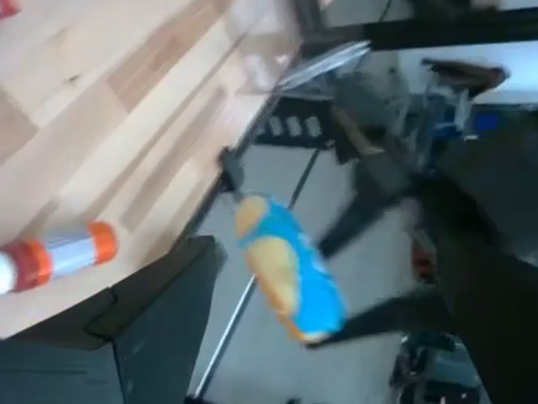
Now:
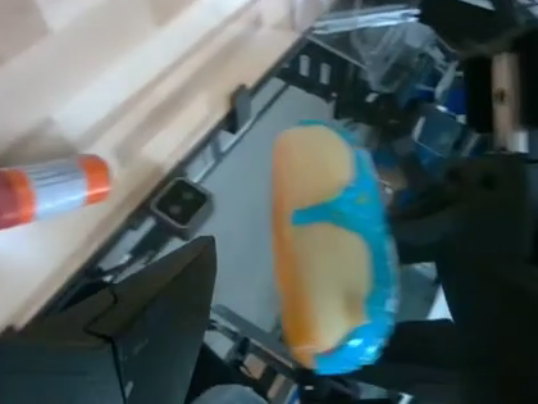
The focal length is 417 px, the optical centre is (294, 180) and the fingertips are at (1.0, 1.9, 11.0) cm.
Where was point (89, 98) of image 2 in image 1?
[83, 177]
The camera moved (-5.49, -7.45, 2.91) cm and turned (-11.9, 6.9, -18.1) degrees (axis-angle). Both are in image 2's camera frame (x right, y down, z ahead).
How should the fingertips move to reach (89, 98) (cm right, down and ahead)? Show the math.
In image 1: (83, 177)
Lens distortion: small
Without the rotation = (83, 177) rotated by (11.9, -6.9, 18.1) degrees = (33, 4)
Shift in y = 4 − 98 = -94 px
Pixels from centre = 4 − 180 = -176 px
Depth = (focal length × move down − pixels from centre × move ahead) / shift = (417 × (-7.45) − (-176) × 2.91) / (-94) = (-3106.65 − (-512.16)) / (-94) = -2594.49 / (-94) = 27.6 cm
Right of the camera ≈ -13.8 cm
Down from the camera ≈ -5.5 cm
From the fingertips = (right, down, depth) − fingertips = (-13.8, -5.5, 27.6) − (1.0, 1.9, 11.0) = (-14.8, -7.4, 16.6) cm
Between the fingers? no
